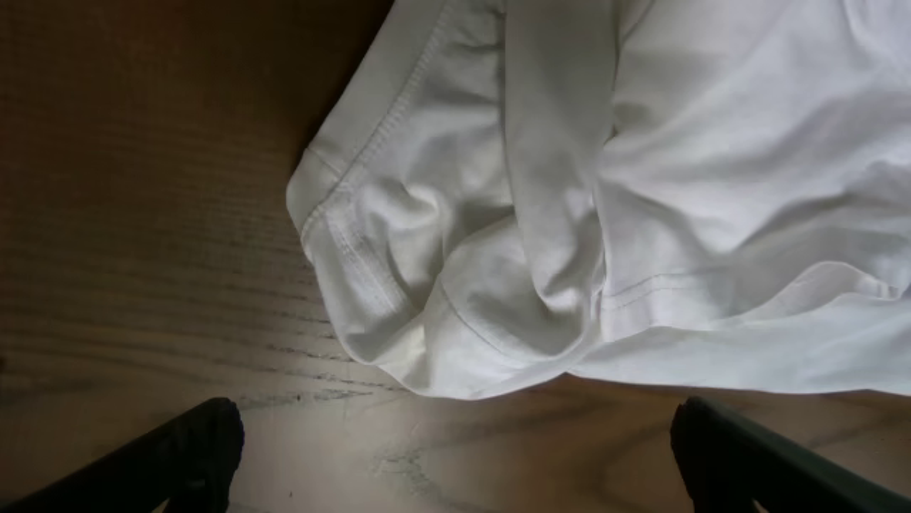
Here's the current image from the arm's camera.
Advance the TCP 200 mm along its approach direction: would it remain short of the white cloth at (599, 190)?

Nope.

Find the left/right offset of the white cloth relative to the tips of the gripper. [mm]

right: 54

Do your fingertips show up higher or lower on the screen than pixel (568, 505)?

Higher.

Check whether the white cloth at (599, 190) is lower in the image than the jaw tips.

Nope.

